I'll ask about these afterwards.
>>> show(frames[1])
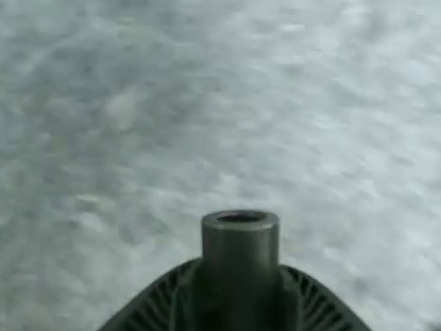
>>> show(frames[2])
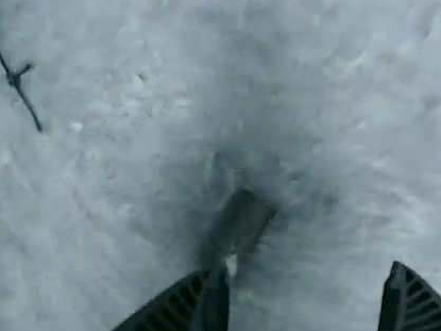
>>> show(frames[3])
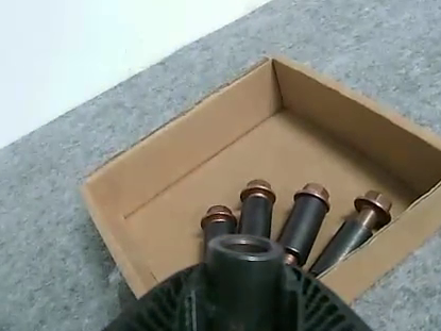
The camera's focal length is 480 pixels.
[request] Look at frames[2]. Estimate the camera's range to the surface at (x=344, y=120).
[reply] Approx. 20.1 centimeters
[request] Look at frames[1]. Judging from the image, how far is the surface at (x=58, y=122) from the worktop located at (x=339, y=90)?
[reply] Approx. 12.5 centimeters
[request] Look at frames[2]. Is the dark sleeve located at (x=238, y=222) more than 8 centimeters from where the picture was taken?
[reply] Yes
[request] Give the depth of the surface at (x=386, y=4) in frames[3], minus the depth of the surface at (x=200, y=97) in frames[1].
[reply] 18.4 centimeters
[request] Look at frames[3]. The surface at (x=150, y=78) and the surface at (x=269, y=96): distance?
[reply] Approx. 16.3 centimeters
